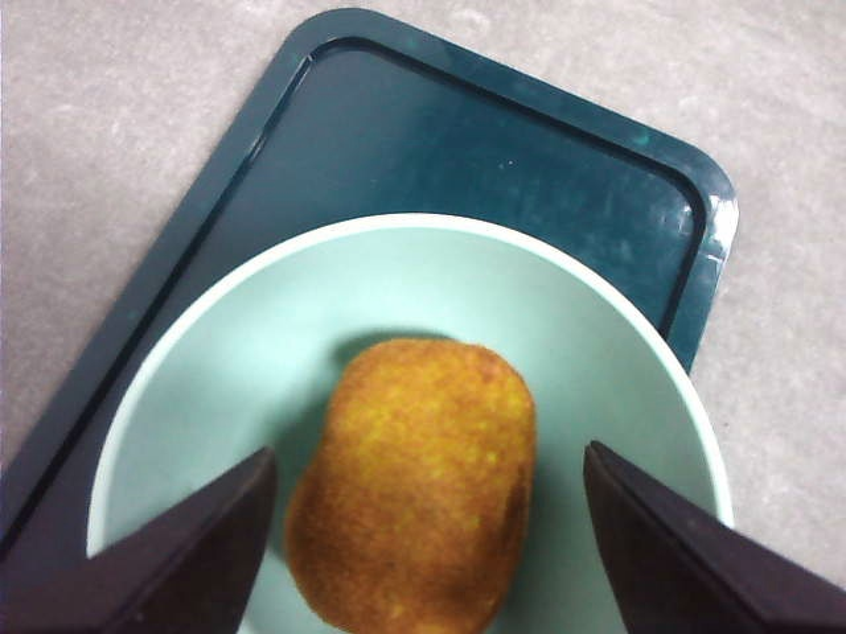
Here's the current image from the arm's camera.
Along the camera's viewing axis, the golden fruit is 13 cm out.
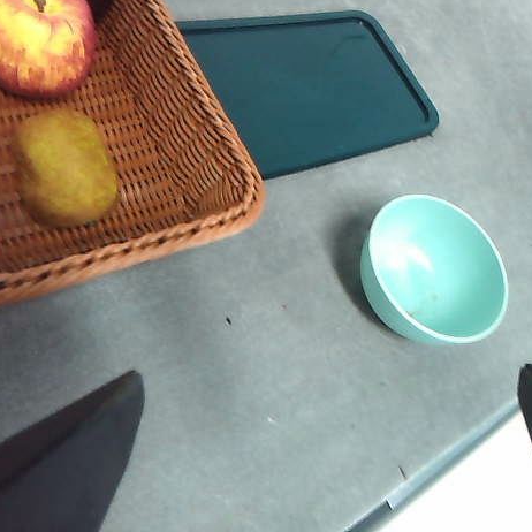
Along the camera's viewing axis, the wicker basket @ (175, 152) is 38 cm out.
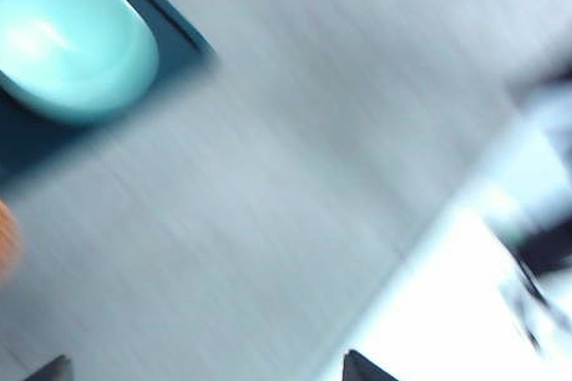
Along the camera's viewing axis, the bowl @ (60, 39) is 46 cm out.
